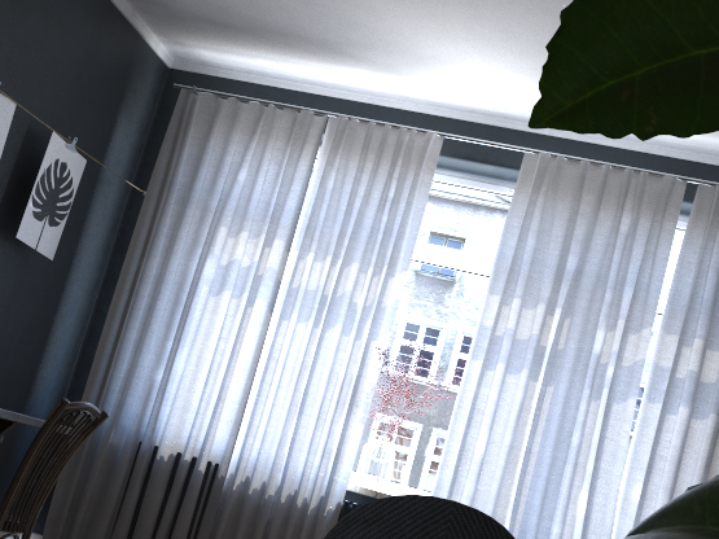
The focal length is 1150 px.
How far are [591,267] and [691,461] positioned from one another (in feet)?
3.58

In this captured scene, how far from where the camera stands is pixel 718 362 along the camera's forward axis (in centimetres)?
570

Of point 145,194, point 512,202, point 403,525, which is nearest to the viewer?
point 403,525

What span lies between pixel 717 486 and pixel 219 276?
587 centimetres

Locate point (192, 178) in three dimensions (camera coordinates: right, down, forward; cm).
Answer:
(-96, -52, 657)

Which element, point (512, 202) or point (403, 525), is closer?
point (403, 525)

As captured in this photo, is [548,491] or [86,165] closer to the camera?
[548,491]

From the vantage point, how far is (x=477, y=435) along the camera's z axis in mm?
5839

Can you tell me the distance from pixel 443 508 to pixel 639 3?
180cm

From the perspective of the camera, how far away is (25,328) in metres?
6.00

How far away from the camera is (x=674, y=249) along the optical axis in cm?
630

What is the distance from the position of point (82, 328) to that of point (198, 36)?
1800mm

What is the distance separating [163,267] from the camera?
255 inches

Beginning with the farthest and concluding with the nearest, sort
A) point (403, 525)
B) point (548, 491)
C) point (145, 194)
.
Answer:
point (145, 194)
point (548, 491)
point (403, 525)

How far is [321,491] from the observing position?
5.97m

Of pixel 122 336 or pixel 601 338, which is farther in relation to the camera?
pixel 122 336

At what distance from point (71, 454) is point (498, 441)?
2.70m

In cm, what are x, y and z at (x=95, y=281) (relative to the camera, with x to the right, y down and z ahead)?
(-154, 7, 664)

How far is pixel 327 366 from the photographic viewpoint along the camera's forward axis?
6.13 metres

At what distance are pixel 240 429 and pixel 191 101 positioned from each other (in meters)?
1.96

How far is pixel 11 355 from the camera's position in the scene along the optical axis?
233 inches

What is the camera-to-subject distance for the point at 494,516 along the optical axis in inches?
225

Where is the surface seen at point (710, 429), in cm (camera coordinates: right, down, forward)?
(170, 78, 567)
